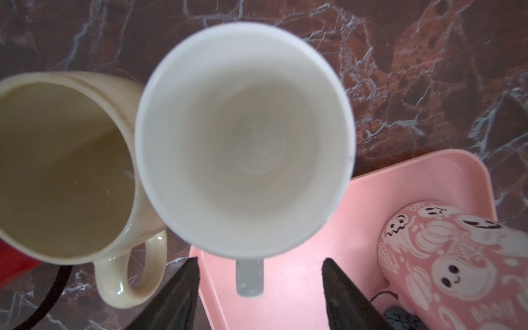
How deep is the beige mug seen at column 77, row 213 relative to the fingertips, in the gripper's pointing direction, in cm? Roughly 2.7 centimetres
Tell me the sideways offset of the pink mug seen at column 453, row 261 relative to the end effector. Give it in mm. Right 118 millimetres
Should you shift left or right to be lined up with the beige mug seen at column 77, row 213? Left
